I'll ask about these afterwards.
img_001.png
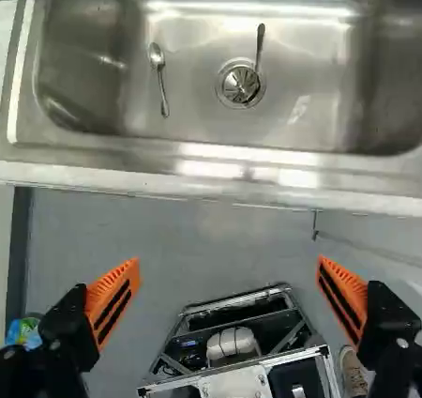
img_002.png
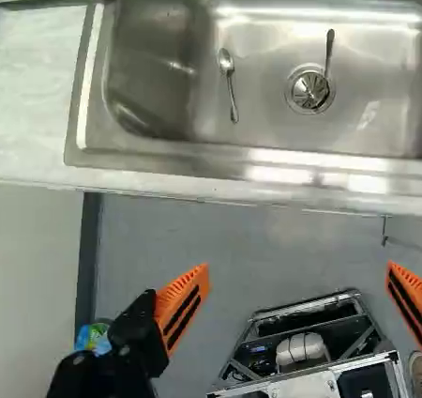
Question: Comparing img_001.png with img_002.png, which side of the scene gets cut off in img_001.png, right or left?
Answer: left

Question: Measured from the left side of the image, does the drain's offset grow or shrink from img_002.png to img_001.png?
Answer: shrink

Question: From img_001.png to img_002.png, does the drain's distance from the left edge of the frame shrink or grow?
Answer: grow

